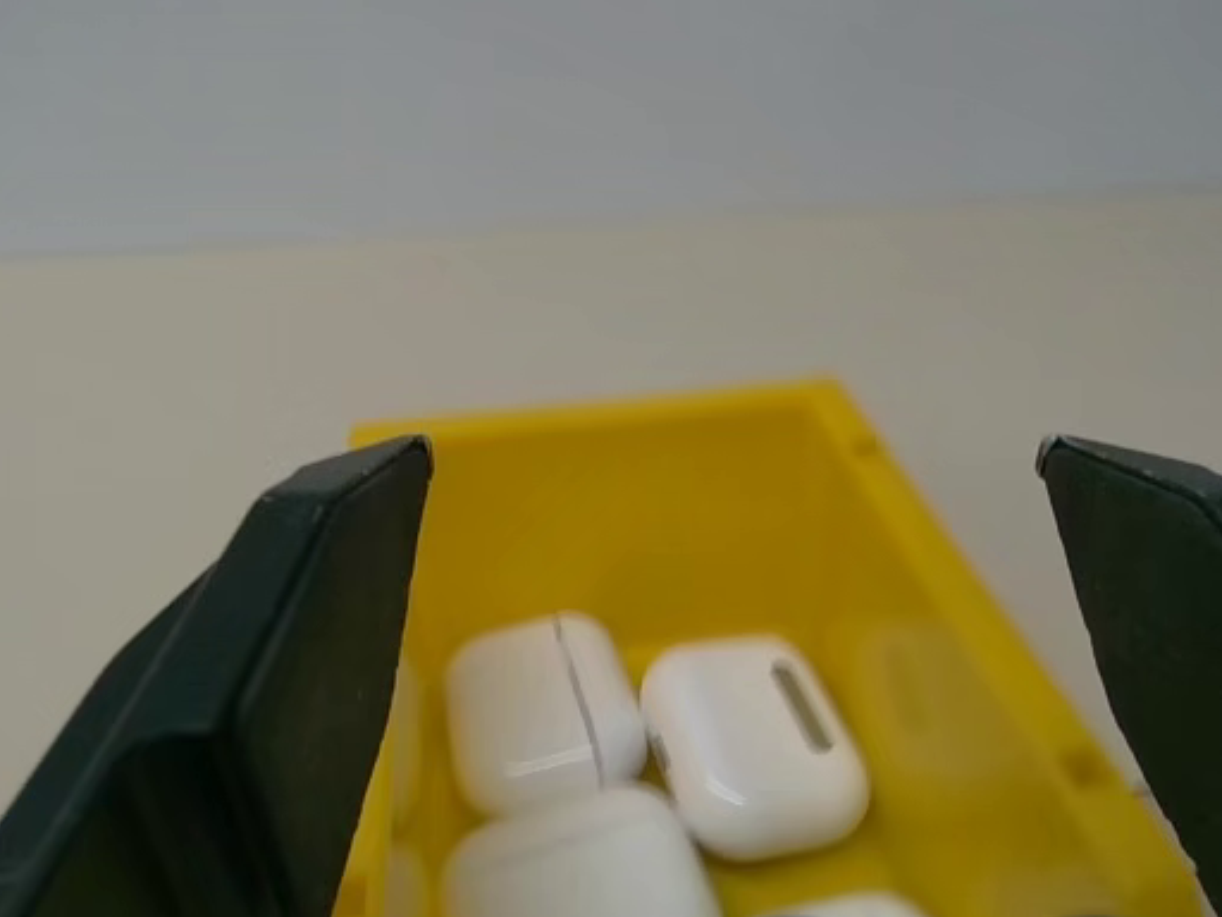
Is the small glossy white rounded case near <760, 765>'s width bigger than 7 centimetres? no
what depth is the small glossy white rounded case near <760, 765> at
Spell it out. twenty centimetres
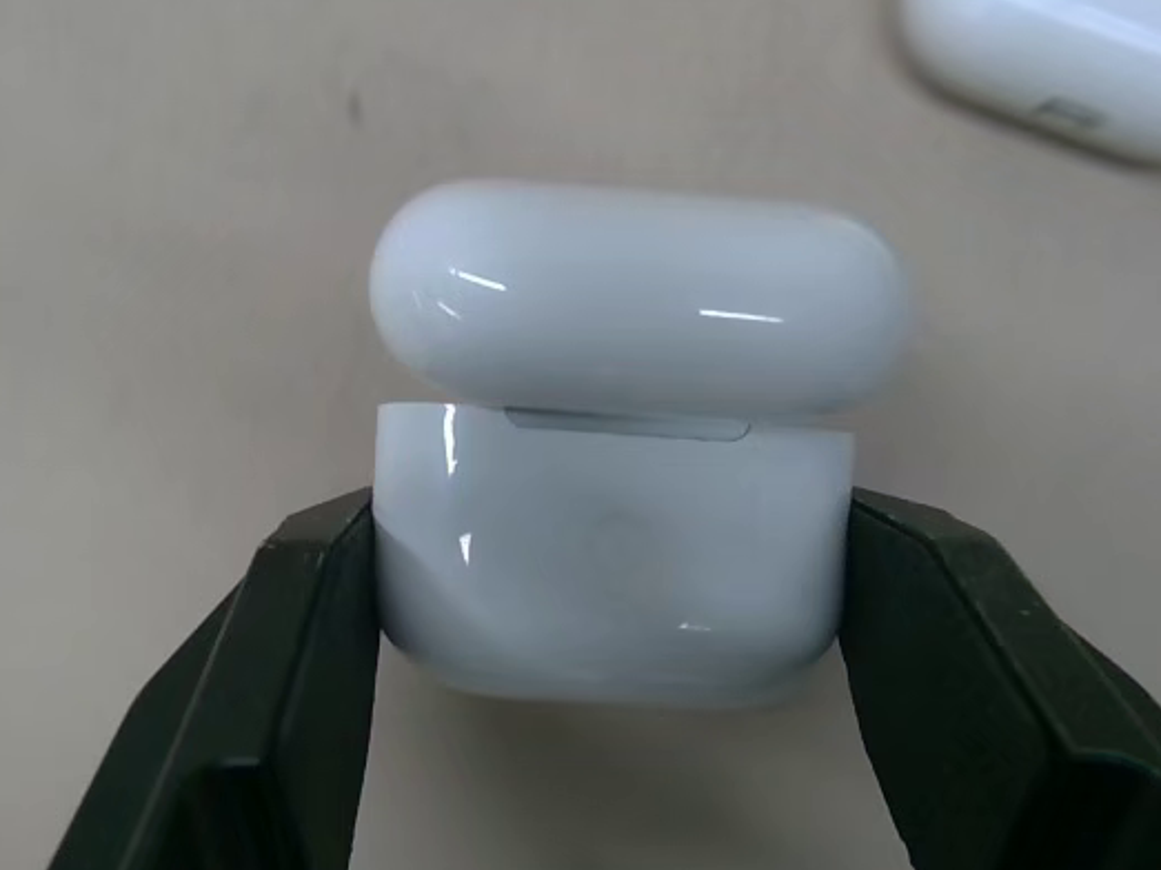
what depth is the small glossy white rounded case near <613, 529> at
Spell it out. eight centimetres
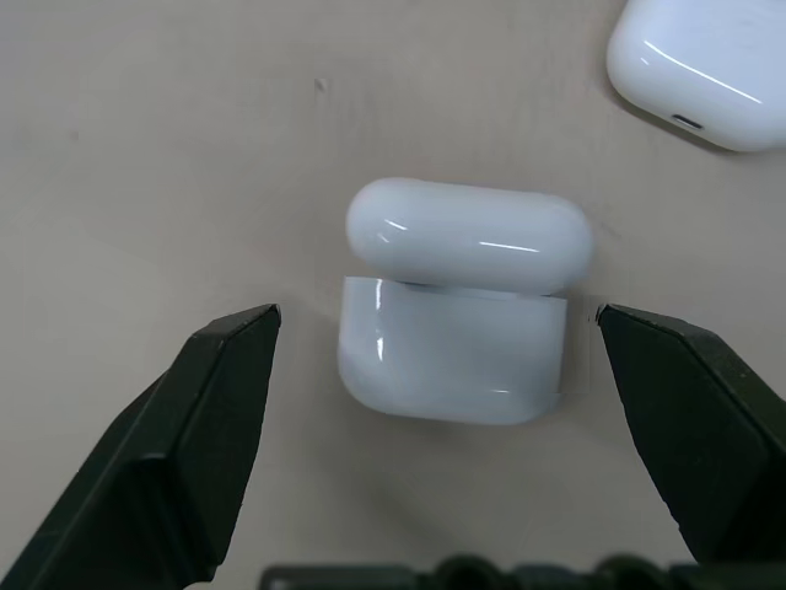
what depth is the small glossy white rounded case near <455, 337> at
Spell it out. ten centimetres
